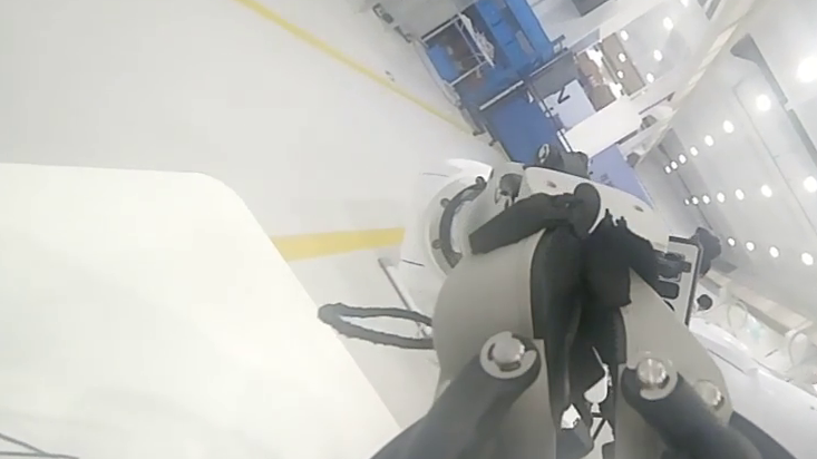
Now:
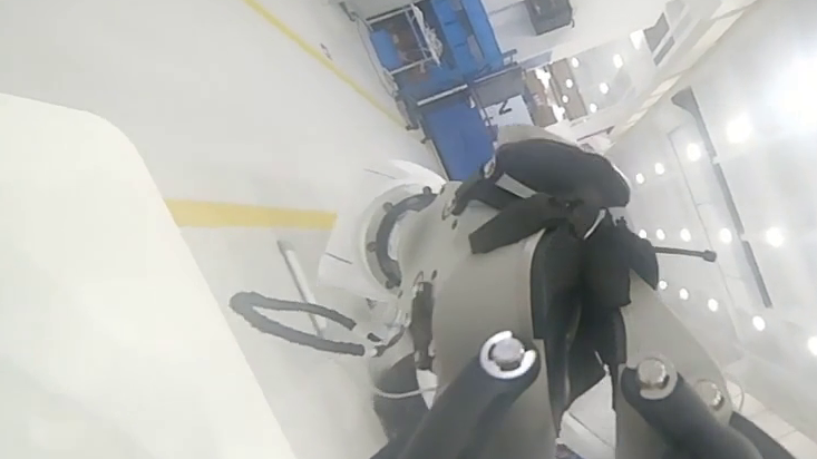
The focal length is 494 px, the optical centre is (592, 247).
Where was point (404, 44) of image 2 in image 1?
[458, 53]
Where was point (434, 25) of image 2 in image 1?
[482, 28]
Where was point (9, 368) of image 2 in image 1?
[170, 404]
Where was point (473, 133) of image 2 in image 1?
[536, 126]
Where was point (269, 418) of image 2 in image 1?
[389, 422]
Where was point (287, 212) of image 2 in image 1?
[381, 232]
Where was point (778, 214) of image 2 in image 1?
out of view
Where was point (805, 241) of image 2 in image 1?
out of view
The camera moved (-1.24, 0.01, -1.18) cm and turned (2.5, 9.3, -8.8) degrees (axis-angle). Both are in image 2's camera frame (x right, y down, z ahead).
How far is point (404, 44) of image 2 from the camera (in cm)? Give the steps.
Match in image 1: (458, 53)
Lens distortion: small
Without the rotation = (458, 53) rotated by (-2.5, -9.3, 8.8) degrees = (402, 43)
Parallax in x = 402 − 404 = -2 px, too small to triangulate
Depth by eye ≈ 635.6 cm
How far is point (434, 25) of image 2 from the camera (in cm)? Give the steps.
Match in image 1: (482, 28)
Lens distortion: small
Without the rotation = (482, 28) rotated by (-2.5, -9.3, 8.8) degrees = (432, 23)
Parallax in x = 432 − 434 = -2 px, too small to triangulate
Depth by eye ≈ 643.6 cm
